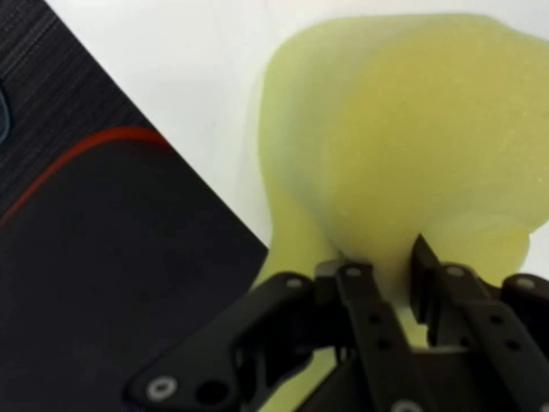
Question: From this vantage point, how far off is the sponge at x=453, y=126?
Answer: around 12.7cm

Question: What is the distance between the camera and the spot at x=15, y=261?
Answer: around 50.4cm

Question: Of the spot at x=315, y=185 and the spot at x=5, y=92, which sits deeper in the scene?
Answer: the spot at x=5, y=92

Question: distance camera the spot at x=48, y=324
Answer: around 53.2cm

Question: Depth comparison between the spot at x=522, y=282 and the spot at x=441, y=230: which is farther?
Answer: the spot at x=441, y=230

